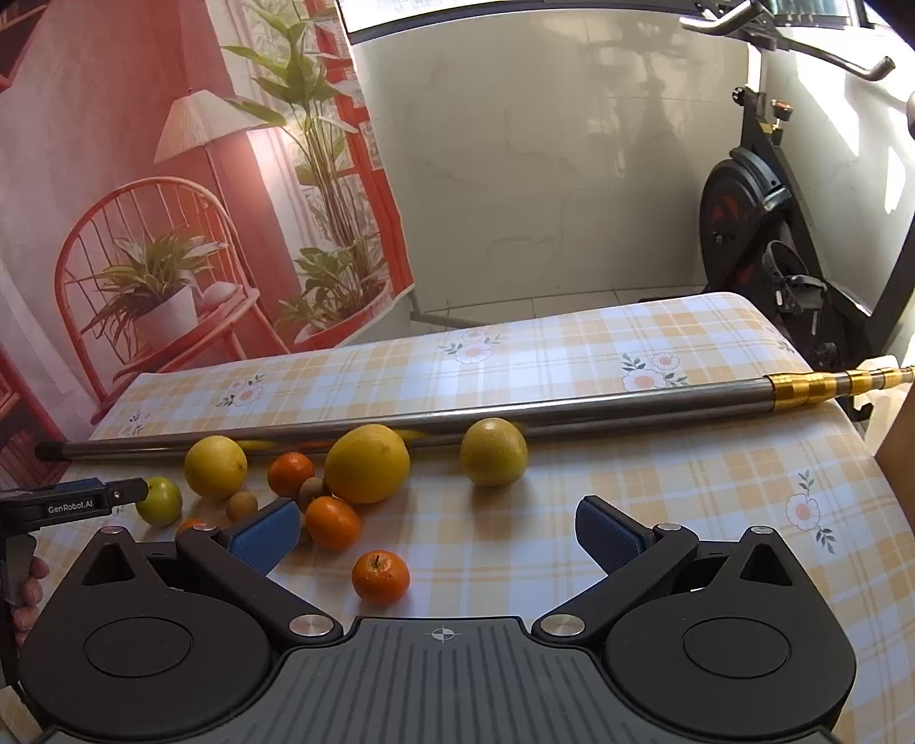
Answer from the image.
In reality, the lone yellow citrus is 4.6 centimetres wide.
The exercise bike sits 70.5 centimetres from the camera.
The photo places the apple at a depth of 31.4 centimetres.
